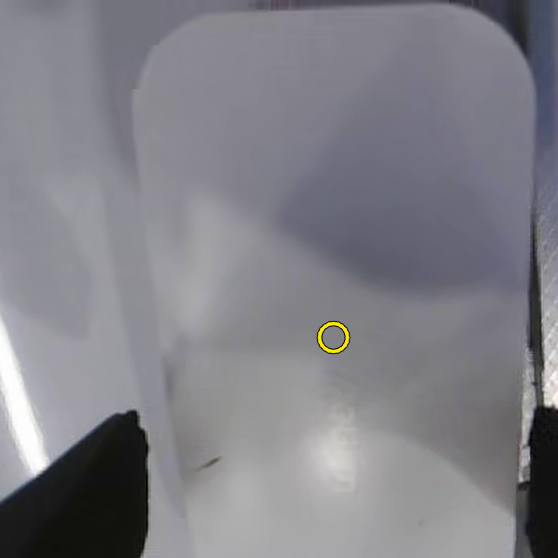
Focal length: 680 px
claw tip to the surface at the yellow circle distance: 2 centimetres
